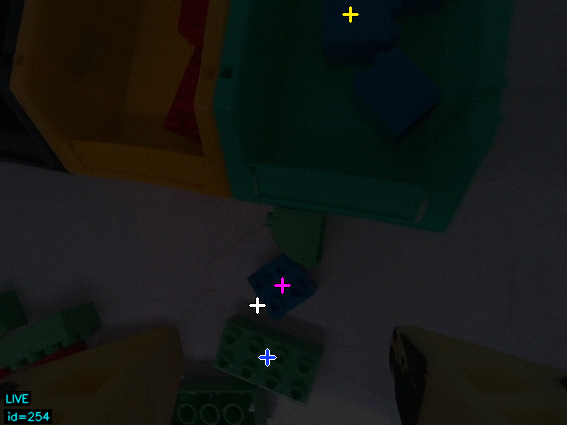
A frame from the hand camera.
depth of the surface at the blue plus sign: 0.213m
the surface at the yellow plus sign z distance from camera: 0.192m
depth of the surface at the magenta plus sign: 0.213m
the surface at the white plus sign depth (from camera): 0.236m
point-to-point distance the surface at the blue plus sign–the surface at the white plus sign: 0.036m
